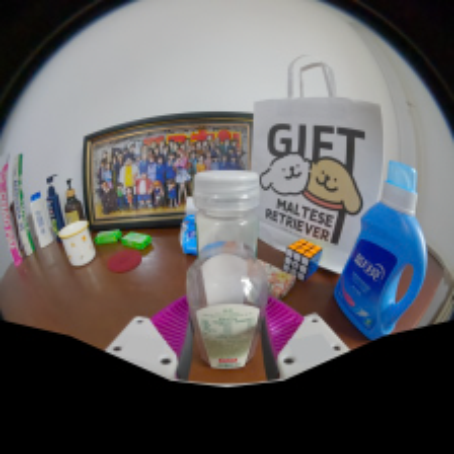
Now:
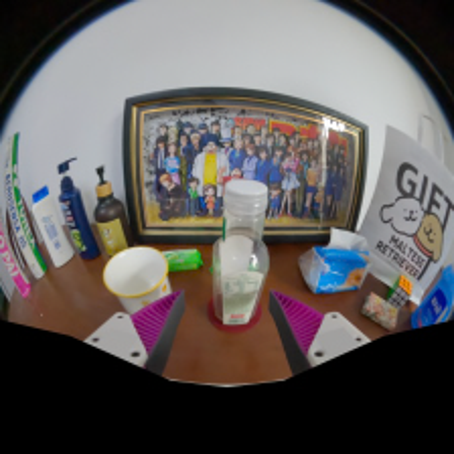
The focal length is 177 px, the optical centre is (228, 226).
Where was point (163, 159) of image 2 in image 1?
[103, 173]
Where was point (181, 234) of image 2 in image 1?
[113, 222]
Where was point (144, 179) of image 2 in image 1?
[94, 187]
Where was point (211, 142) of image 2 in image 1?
[129, 158]
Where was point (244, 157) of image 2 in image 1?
[148, 164]
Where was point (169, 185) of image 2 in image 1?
[106, 189]
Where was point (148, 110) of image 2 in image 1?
[97, 142]
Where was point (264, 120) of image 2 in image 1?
[163, 136]
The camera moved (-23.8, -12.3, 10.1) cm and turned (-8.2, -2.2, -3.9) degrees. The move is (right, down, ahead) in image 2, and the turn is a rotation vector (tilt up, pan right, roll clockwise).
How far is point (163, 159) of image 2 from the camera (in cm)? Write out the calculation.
Same point in image 1: (103, 173)
Lens distortion: too large to triangulate
Depth by eye ≈ 33.6 cm
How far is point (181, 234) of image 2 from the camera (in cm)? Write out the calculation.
Same point in image 1: (113, 222)
Lens distortion: too large to triangulate
Depth by eye ≈ 38.3 cm
